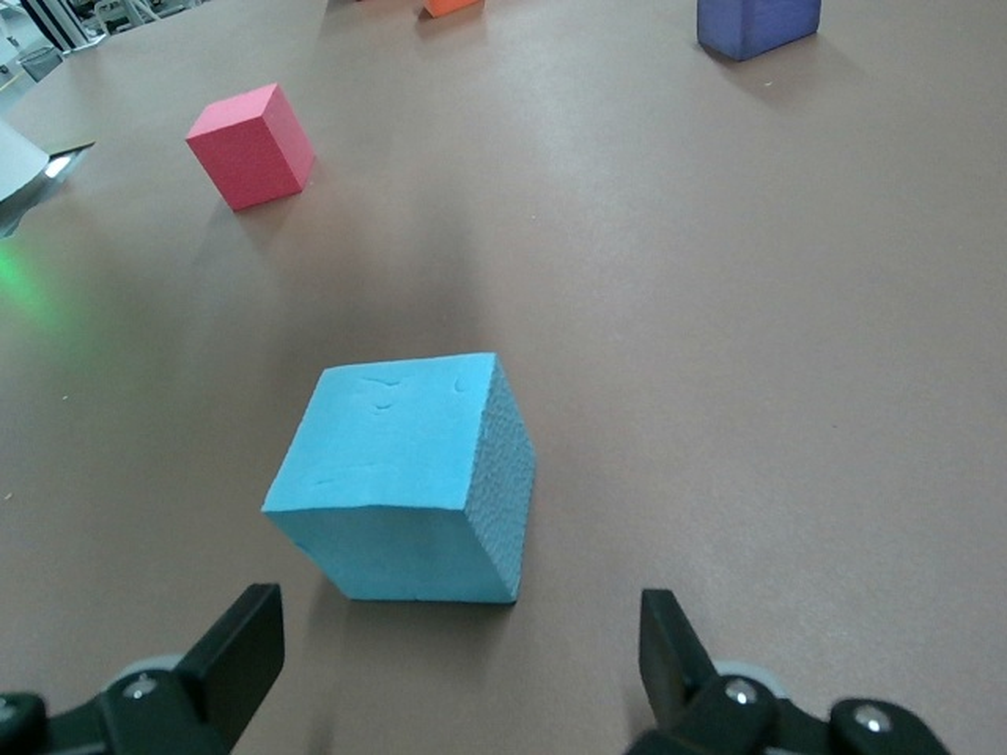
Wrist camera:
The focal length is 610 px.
The width across the resting block at (400,488) works out to 8.7 cm.
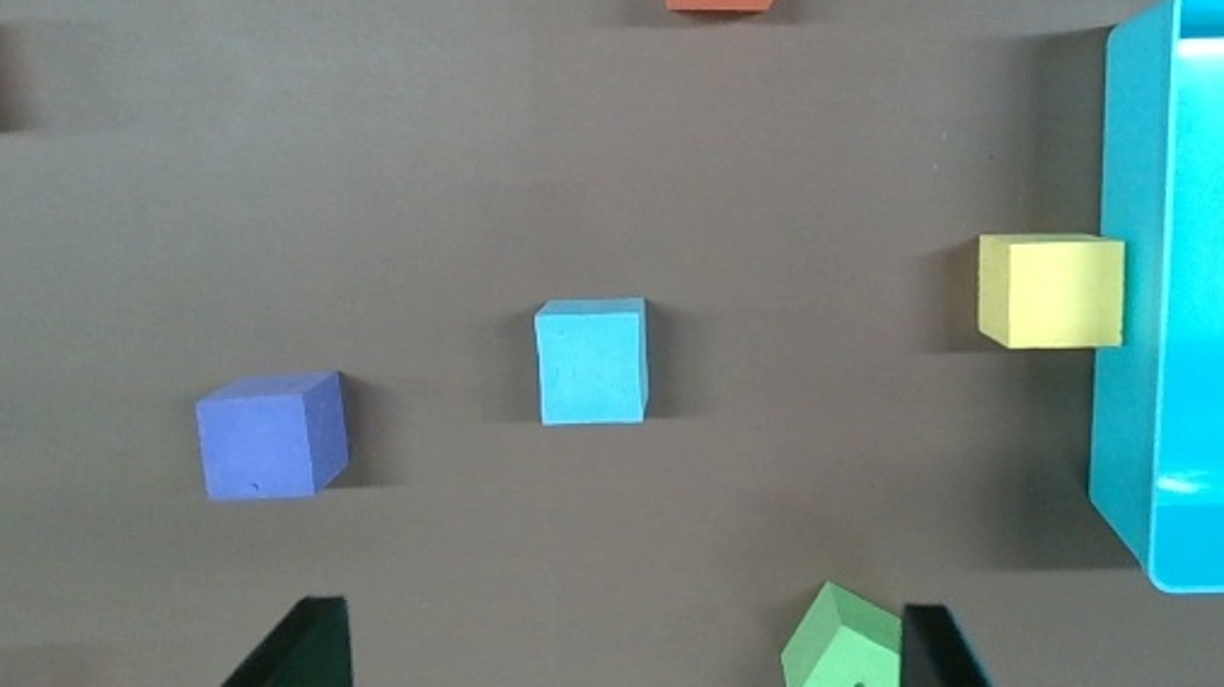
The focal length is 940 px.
The width across the blue block at (589,339) works out to 6.0 cm.
